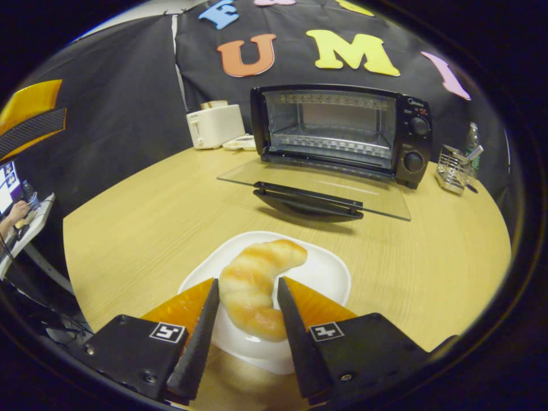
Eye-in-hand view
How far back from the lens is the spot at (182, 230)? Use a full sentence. The distance from the camera to the spot at (182, 230) is 23.4 centimeters.
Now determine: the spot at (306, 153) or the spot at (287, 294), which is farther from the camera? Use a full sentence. In this photo, of the spot at (306, 153) and the spot at (287, 294), the more distant one is the spot at (306, 153).
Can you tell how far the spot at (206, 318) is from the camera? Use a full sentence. The camera sees the spot at (206, 318) at a depth of 8.3 centimeters.
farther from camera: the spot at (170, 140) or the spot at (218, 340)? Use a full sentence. Between the spot at (170, 140) and the spot at (218, 340), the object deeper in the scene is the spot at (170, 140).
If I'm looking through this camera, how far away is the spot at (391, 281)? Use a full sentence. The range from the camera to the spot at (391, 281) is 14.5 centimeters.
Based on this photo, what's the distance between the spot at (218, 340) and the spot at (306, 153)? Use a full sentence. In the real scene, the spot at (218, 340) and the spot at (306, 153) are separated by 37.7 centimeters, point to point.
